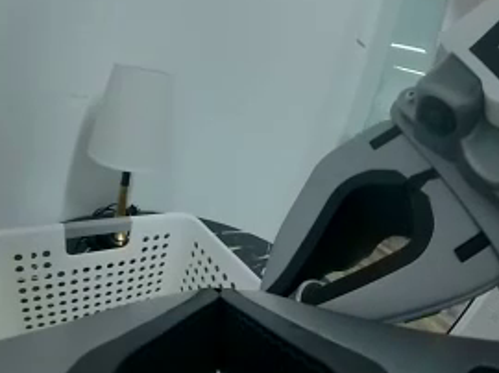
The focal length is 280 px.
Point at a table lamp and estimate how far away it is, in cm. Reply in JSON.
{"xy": [133, 120], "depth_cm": 46.4}
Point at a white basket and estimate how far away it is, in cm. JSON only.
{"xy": [32, 285], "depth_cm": 26.4}
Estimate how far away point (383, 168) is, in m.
0.12
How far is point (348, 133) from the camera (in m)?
1.18
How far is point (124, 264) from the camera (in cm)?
33.4
